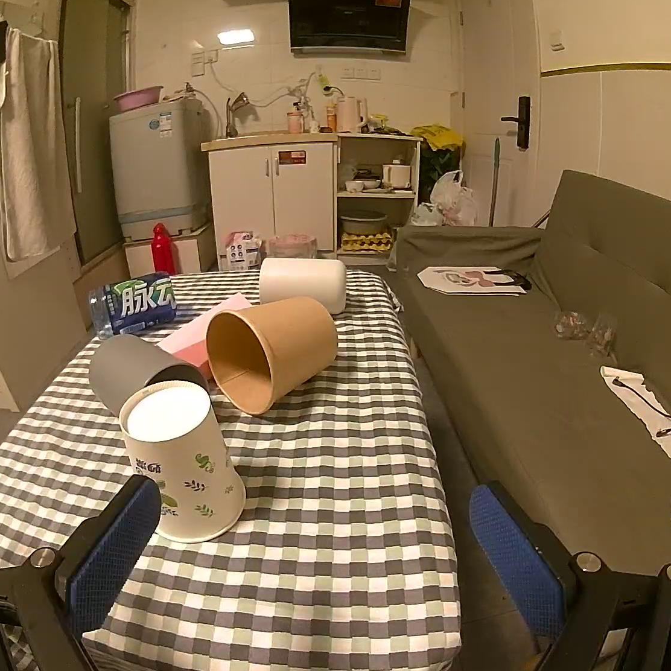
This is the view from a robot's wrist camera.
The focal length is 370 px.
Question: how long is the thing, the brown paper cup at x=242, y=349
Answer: Approx. 4.5 inches.

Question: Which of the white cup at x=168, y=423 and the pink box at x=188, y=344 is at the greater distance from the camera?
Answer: The pink box.

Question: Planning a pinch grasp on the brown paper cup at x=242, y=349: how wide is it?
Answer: Approx. 2.9 inches.

